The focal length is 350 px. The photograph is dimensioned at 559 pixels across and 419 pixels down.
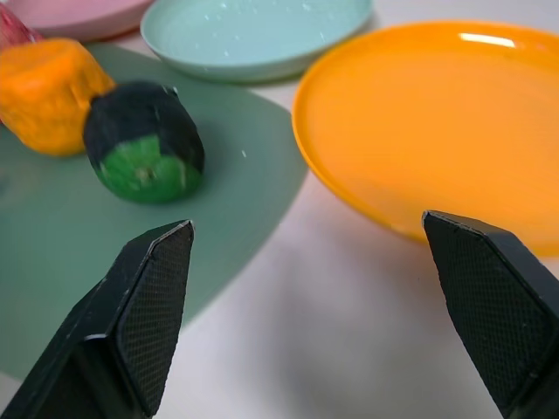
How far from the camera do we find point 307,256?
168 mm

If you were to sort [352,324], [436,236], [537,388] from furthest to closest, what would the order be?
[352,324], [436,236], [537,388]

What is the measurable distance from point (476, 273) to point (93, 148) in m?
0.161

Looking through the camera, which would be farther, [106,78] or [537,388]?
[106,78]

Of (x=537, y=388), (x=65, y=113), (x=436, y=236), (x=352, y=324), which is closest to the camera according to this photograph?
(x=537, y=388)

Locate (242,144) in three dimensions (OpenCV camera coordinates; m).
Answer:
(-0.021, -0.041, 0.219)

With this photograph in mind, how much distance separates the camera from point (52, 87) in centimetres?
18.6

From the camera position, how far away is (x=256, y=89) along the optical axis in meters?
0.253

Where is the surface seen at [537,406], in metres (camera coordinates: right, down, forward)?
(0.046, 0.035, 0.060)

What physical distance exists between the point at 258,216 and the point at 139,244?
0.369 feet

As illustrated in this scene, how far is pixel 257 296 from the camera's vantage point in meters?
0.158

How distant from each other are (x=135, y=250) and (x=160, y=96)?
0.122 m

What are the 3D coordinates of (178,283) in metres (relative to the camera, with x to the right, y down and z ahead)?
(-0.024, 0.018, 0.086)

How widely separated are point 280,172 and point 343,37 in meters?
0.123

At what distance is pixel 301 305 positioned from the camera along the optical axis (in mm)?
153

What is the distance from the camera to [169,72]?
0.283m

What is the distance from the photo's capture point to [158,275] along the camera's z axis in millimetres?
73

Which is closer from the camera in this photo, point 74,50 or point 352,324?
point 352,324

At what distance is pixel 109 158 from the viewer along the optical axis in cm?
15.5

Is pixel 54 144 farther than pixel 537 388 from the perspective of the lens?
Yes

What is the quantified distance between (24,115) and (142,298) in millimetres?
179

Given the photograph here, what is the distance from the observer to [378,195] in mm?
178

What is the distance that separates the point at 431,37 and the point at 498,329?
249 millimetres
